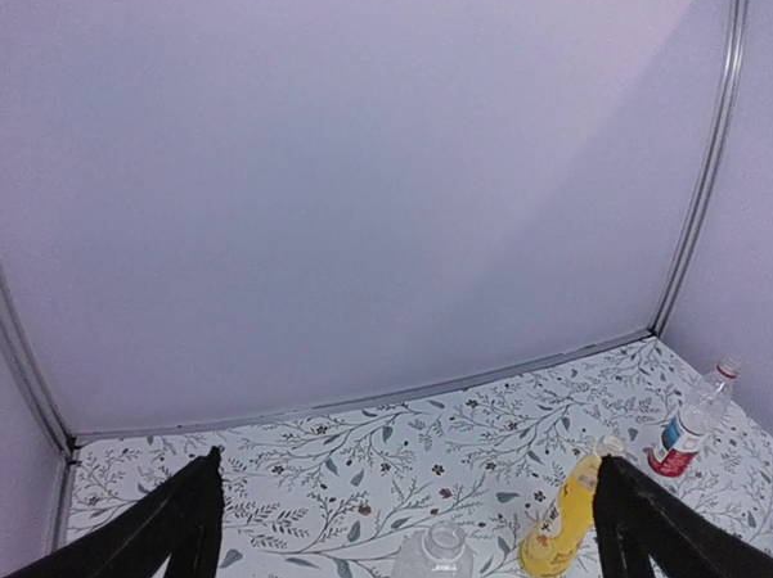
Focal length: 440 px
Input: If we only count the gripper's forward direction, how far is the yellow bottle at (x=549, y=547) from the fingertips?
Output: 14.7cm
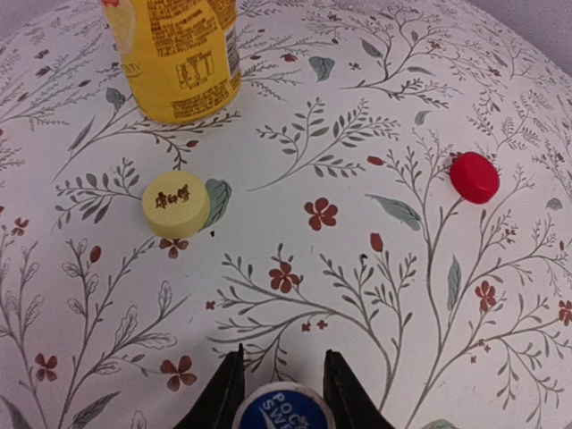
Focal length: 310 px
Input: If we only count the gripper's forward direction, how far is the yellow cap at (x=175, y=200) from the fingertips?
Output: 5.2cm
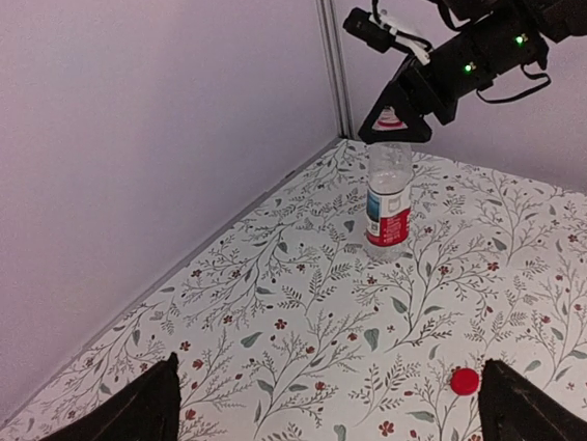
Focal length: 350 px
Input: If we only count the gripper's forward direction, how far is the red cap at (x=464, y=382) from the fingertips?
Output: 16.3cm
